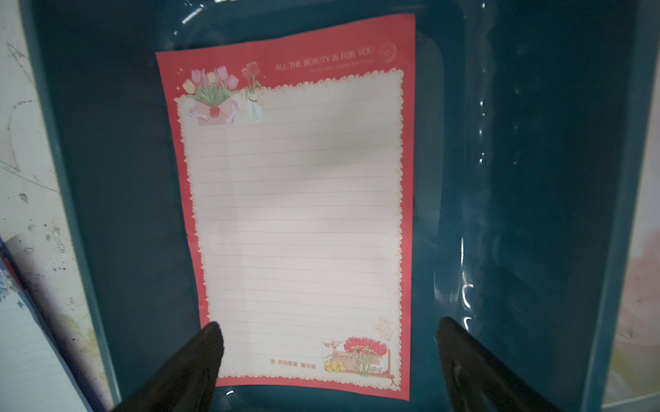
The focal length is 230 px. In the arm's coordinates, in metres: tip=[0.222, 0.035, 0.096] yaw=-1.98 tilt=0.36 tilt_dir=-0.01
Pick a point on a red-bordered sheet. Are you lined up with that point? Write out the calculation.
Red-bordered sheet: at (292, 113)
Spot straight below the gripper: (343, 263)
Error right in the picture: about -0.035 m
Error up in the picture: about 0.096 m
Picture right, in the arm's axes = (cos(yaw), sin(yaw)) = (cos(-1.98), sin(-1.98)) = (-0.398, -0.917)
Picture up, in the arm's axes = (-sin(yaw), cos(yaw)) = (0.917, -0.398)
Move = error right * picture right + error up * picture up = -0.035 * (-0.398, -0.917) + 0.096 * (0.917, -0.398) = (0.102, -0.006) m
Goal = tip + move = (0.222, 0.035) + (0.102, -0.006) = (0.324, 0.029) m
Length of the move = sqrt(0.102^2 + (-0.006)^2) = 0.102 m
Lined up (within 0.02 m)? 0.102 >= 0.02, so no
